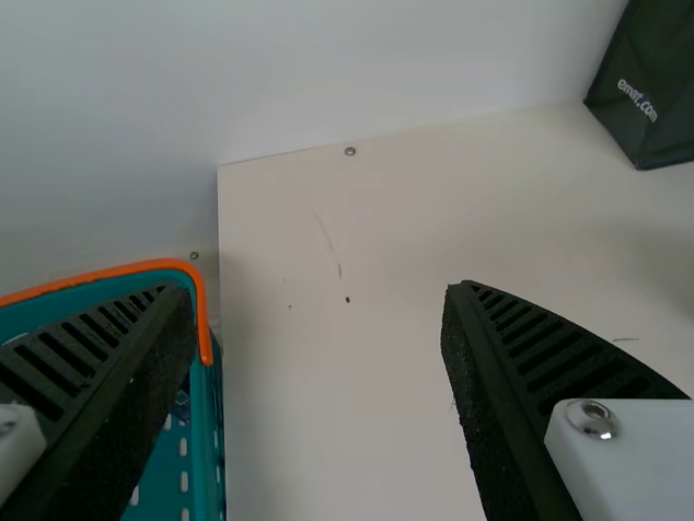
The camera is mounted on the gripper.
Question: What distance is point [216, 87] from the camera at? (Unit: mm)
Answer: approximately 446 mm

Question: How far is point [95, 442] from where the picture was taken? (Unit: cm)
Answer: approximately 7.0 cm

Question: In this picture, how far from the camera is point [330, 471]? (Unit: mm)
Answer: approximately 346 mm

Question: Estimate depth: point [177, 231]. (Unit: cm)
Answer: approximately 62.0 cm

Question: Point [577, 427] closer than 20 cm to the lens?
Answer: yes

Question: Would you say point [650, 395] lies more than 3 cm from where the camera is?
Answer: yes

